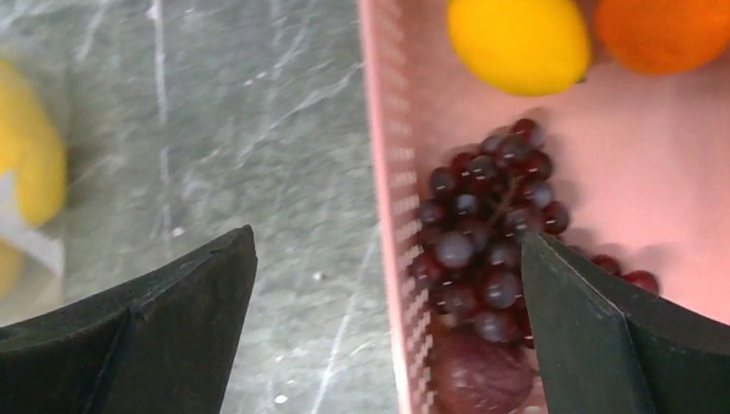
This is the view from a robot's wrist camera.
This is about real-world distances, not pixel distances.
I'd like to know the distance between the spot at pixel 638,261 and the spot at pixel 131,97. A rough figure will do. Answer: 37 cm
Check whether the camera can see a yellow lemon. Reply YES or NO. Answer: YES
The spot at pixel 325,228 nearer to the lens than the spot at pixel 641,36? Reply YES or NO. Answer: NO
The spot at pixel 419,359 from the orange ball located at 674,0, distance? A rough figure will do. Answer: 23 cm
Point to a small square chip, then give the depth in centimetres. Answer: There isn't a small square chip in this view.
